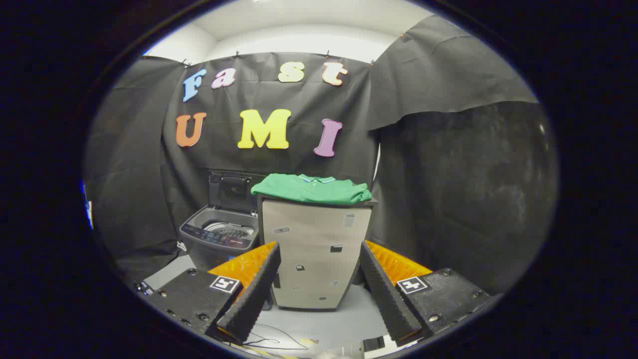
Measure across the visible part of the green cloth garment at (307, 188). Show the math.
Physical span ≈ 38.3 cm
Opposite edges: (257, 184), (371, 194)
Span in the image = √((371 − 257)² + (194 − 184)²) = 114 px
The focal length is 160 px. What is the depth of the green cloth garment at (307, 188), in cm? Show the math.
Depth = focal length × physical span / span in the image = 160 × 38.3 / 114 = 53.8 cm
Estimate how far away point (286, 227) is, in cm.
50.5
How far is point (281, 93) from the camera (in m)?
0.937
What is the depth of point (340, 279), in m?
0.607
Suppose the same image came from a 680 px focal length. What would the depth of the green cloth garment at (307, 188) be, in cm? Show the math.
Depth = focal length × physical span / span in the image = 680 × 38.3 / 114 = 228.5 cm
